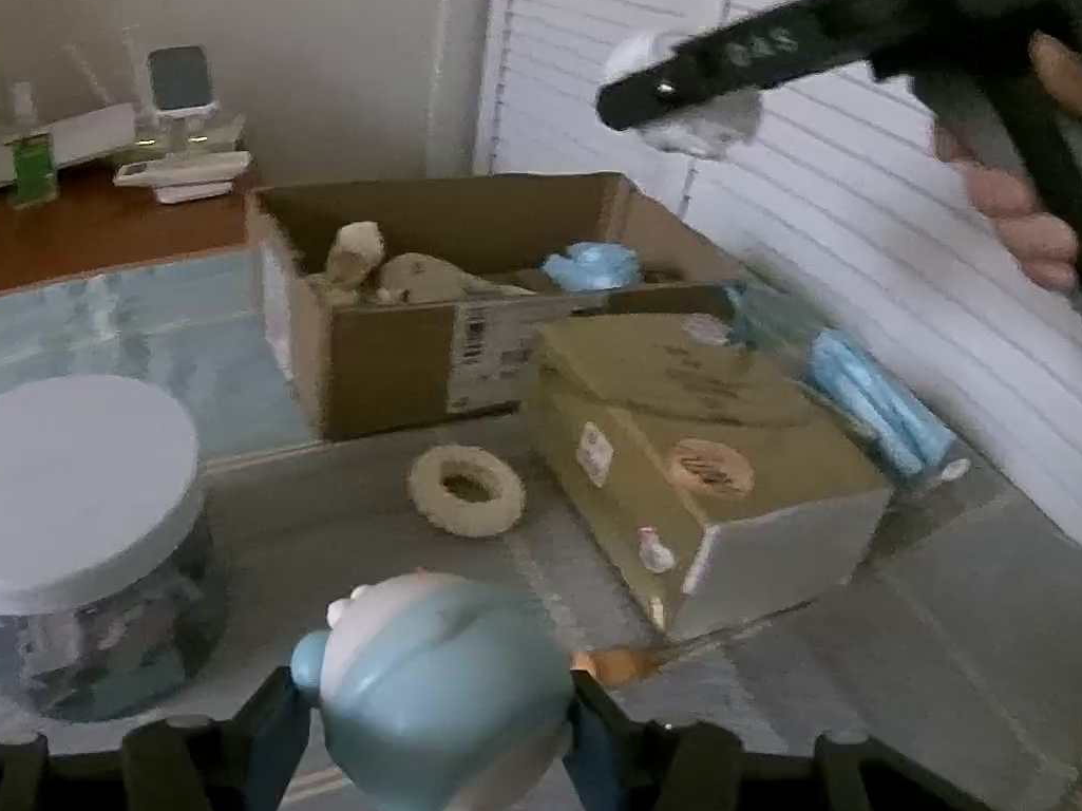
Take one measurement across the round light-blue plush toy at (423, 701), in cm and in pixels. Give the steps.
Actual size ~ 4.1 cm
Opposite edges: (334, 758), (546, 626)
Size in pixels = sqrt((546 - 334)**2 + (758 - 626)**2) = 250 px
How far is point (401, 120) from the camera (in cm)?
97.9
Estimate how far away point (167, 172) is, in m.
0.685
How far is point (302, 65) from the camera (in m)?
0.876
